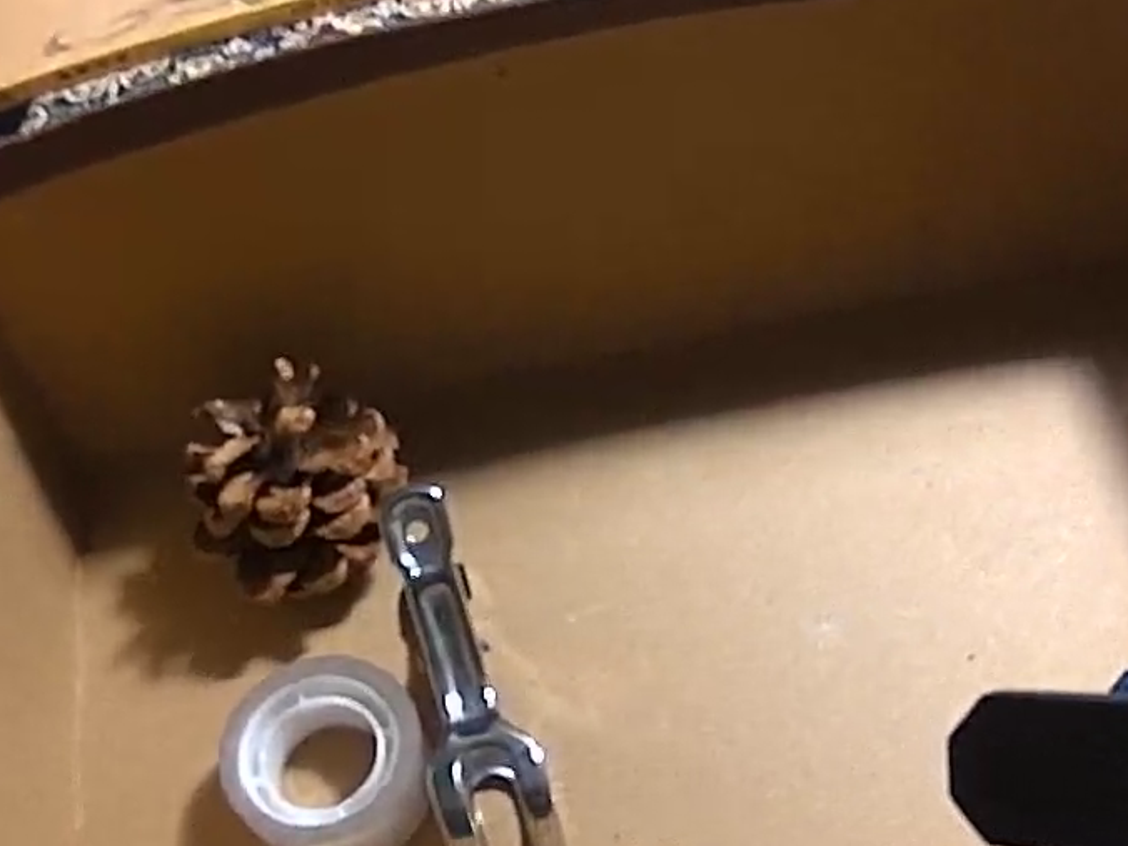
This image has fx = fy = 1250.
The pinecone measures 2.0 in across.
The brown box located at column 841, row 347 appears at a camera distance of 11.7 in.
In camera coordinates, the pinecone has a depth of 10.3 in.
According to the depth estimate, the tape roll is 10.1 in from the camera.
